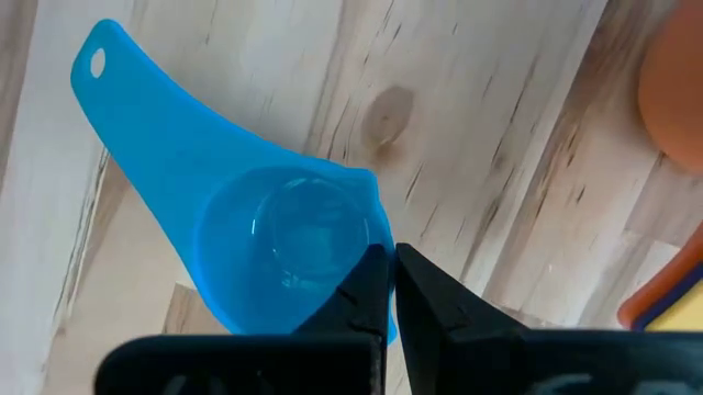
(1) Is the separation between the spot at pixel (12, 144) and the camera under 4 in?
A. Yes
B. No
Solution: B. No
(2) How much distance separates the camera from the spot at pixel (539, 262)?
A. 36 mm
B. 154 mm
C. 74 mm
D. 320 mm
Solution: B. 154 mm
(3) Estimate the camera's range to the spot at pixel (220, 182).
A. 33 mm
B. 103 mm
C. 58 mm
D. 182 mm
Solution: B. 103 mm
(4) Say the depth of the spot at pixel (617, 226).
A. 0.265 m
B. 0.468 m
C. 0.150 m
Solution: C. 0.150 m
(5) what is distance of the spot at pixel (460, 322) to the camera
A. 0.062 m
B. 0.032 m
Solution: A. 0.062 m
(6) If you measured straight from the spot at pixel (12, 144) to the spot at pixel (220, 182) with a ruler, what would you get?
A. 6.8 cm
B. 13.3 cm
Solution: B. 13.3 cm
